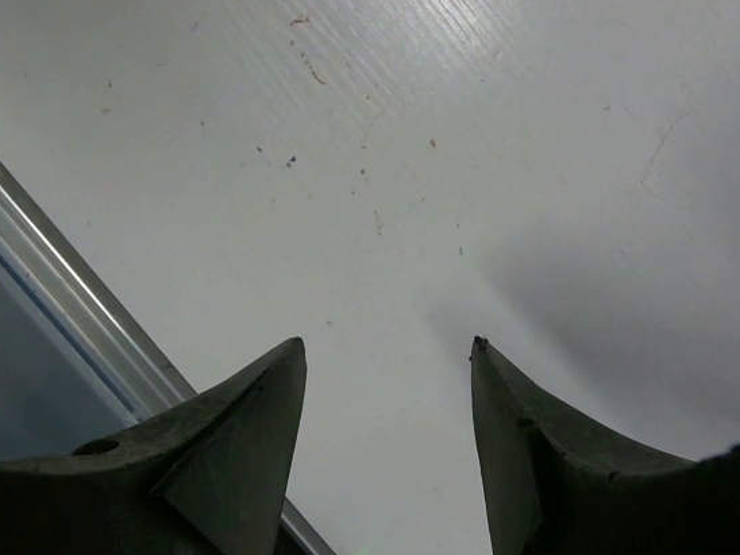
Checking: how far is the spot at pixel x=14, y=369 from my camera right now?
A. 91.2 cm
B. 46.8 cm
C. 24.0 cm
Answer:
B
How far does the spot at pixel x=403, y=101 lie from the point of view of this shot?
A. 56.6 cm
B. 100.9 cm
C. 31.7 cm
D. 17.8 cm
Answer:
D
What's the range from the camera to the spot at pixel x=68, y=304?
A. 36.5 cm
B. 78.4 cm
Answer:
A
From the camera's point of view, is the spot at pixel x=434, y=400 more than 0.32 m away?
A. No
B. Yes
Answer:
A
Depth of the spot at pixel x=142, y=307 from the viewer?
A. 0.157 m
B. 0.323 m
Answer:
B
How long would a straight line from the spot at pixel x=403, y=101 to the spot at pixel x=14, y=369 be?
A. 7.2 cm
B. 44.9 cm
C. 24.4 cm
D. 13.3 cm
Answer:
B
